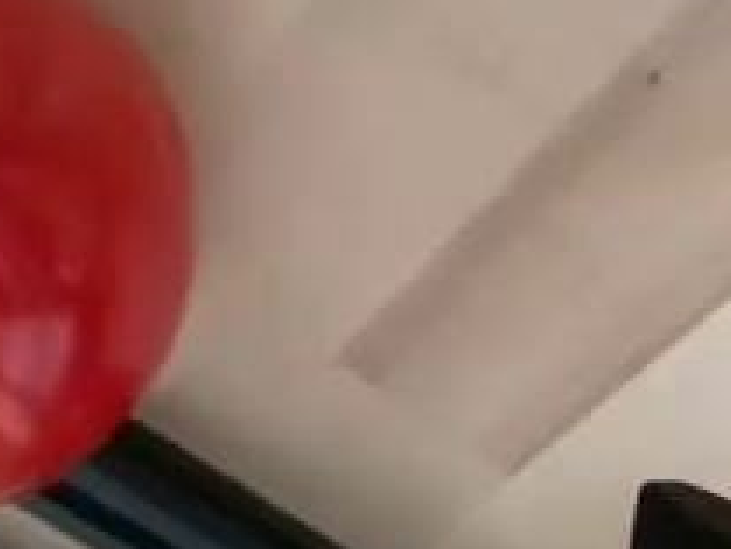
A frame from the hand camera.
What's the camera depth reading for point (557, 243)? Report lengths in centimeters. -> 21.3 centimeters from the camera.
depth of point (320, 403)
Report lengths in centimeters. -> 23.3 centimeters.
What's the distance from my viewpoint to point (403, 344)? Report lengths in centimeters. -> It's roughly 22.5 centimeters from the lens.
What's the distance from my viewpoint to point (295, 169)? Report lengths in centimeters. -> 20.6 centimeters from the camera.
